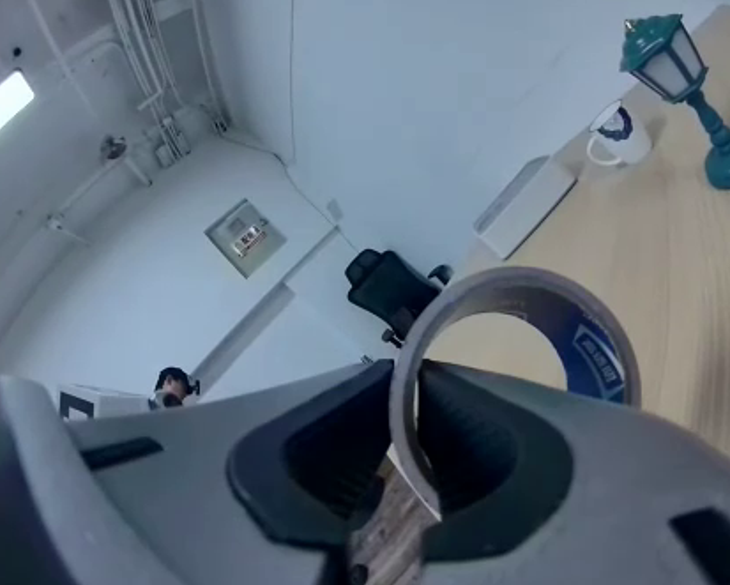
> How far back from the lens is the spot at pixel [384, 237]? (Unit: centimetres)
211.2 centimetres
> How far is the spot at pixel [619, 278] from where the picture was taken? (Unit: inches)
8.8 inches
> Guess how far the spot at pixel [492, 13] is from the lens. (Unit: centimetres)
44.8 centimetres
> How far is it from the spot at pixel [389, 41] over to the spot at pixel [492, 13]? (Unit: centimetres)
44.2 centimetres
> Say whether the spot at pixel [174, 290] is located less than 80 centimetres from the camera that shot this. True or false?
false
